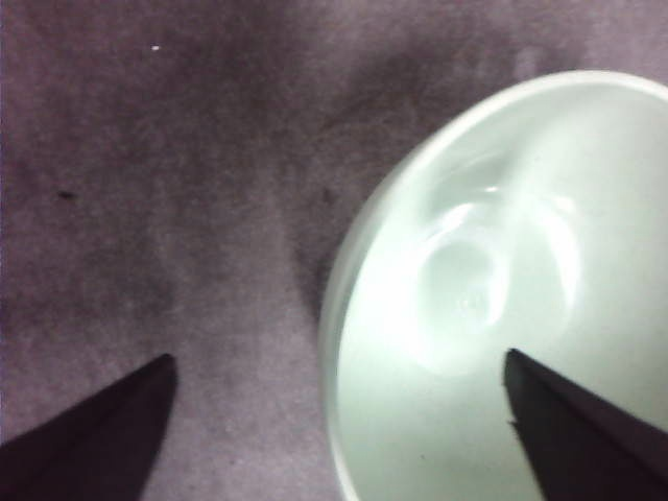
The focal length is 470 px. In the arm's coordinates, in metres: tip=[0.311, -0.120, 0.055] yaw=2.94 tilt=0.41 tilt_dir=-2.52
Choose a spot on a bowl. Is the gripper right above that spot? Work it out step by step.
Bowl: at (491, 283)
Where the gripper would land: (333, 352)
Offset right in the picture ≈ 0.064 m
Offset up in the picture ≈ 0.015 m
Picture right, in the arm's axes = (cos(yaw), sin(yaw)) = (cos(2.94), sin(2.94)) = (-0.980, 0.200)
Picture up, in the arm's axes = (-sin(yaw), cos(yaw)) = (-0.200, -0.980)
Move = offset right × picture right + offset up × picture up = 0.064 × (-0.980, 0.200) + 0.015 × (-0.200, -0.980) = (-0.066, -0.002) m
Target = tip + move = (0.311, -0.120) + (-0.066, -0.002) = (0.245, -0.122) m
Length of the move = √((-0.066)² + (-0.002)²) = 0.066 m
Lined up (within 0.02 m)? 0.066 ≥ 0.02, so no
